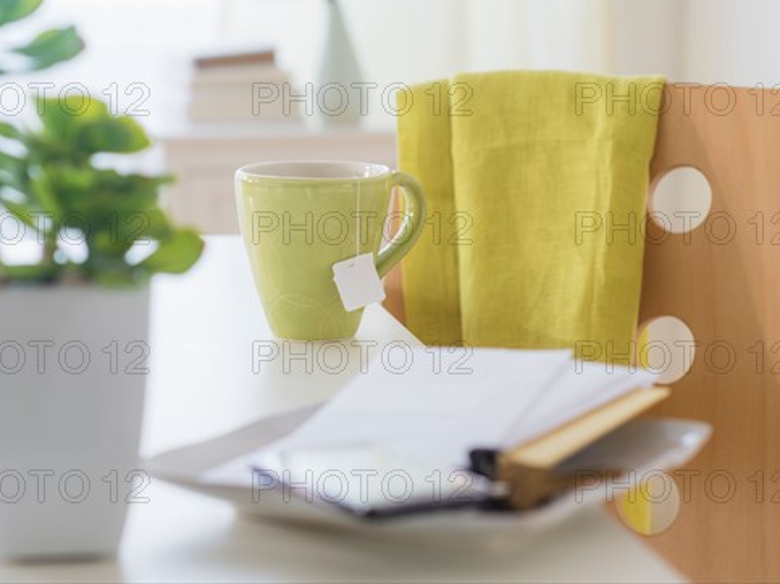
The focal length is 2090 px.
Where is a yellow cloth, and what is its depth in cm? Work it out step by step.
Position in the image: (530, 208)
Endpoints: (520, 344), (540, 73)
Size in pixels = sqrt((540 - 520)^2 + (344 - 73)^2) = 272 px
Real size: about 21.1 cm
Depth = focal length * real size / size in pixels = 2090 * 21.1 / 272 = 162.1 cm
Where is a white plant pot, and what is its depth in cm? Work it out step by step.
Position in the image: (52, 412)
Endpoints: (46, 289), (58, 554)
Size in pixels = sqrt((58 - 46)^2 + (554 - 289)^2) = 265 px
Real size: about 12.3 cm
Depth = focal length * real size / size in pixels = 2090 * 12.3 / 265 = 97.0 cm
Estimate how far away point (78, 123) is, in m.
0.95
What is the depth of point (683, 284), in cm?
152.4
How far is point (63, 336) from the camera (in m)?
0.96
